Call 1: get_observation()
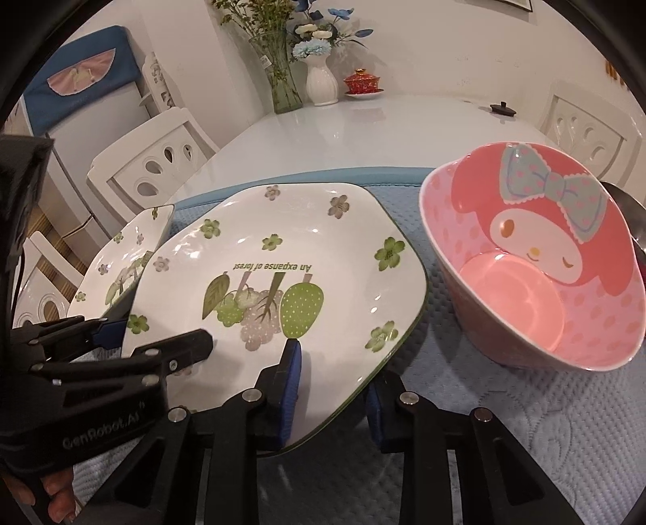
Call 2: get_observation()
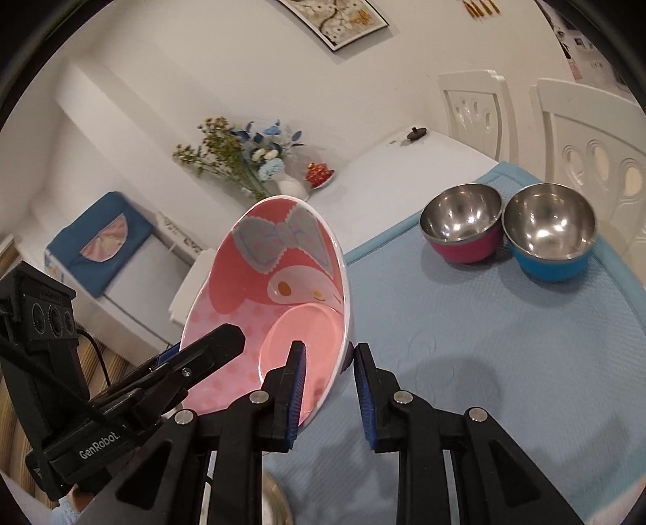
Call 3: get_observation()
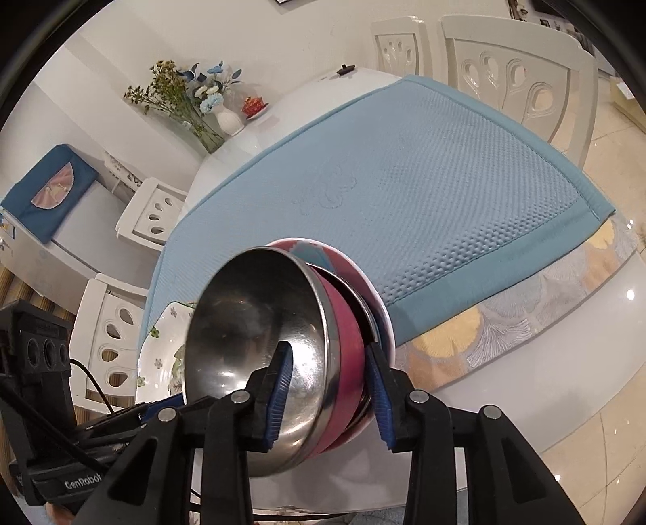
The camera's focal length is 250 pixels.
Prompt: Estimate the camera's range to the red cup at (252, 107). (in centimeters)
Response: Looks like 80.1 cm.

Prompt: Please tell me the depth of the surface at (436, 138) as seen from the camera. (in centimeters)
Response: About 26.8 cm from the camera.

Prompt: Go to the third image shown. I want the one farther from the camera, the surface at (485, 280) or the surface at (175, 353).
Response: I'd go with the surface at (175, 353).

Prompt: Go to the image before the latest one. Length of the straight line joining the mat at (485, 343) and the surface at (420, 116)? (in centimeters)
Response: I'd say 94.7 cm.

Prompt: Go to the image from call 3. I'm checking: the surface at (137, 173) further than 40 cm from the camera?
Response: Yes.

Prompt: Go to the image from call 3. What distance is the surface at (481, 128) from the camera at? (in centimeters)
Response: About 23.6 cm from the camera.

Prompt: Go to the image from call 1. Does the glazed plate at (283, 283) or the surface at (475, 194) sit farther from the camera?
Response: The glazed plate at (283, 283) sits farther back.

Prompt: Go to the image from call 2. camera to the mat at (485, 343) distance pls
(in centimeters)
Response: Approximately 21.6 cm.

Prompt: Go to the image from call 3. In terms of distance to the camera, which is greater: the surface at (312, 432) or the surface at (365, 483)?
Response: I'd go with the surface at (365, 483).

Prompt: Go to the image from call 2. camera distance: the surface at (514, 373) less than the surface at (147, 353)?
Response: Yes.

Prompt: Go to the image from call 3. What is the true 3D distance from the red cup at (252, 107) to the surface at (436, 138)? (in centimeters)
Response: Looks like 88.0 cm.

